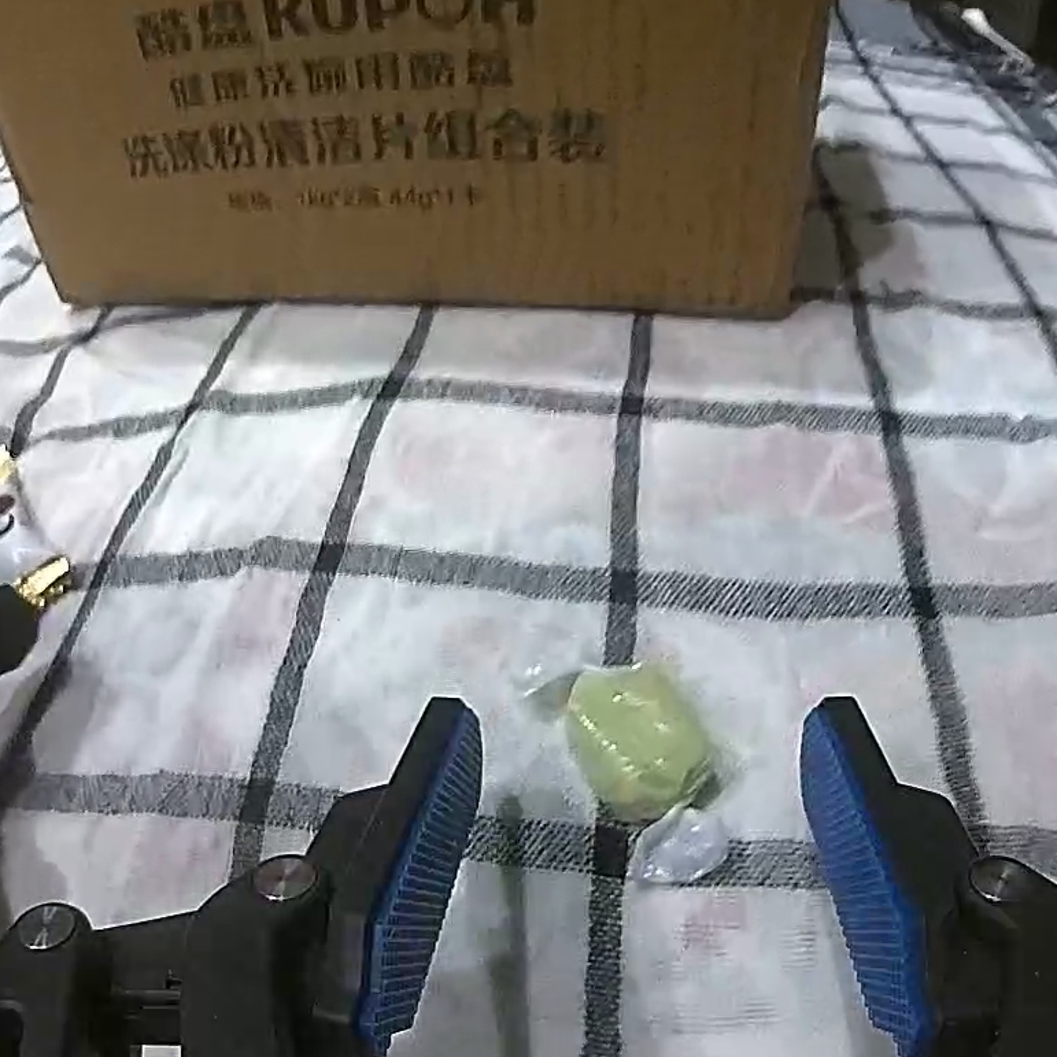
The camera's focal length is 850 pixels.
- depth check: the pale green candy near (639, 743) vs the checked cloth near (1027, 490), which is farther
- Depth comparison of the pale green candy near (639, 743) and the checked cloth near (1027, 490): the farther is the checked cloth.
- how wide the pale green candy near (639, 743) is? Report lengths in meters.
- A gripper closing on the pale green candy near (639, 743) needs an opening of about 0.020 meters.
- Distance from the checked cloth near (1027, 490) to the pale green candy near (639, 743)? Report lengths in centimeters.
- The Euclidean distance from the pale green candy near (639, 743) to the checked cloth near (1027, 490) measures 11.2 centimeters.
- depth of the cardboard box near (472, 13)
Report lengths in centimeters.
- Relative to the camera, the cardboard box near (472, 13) sits at a depth of 16.1 centimeters.
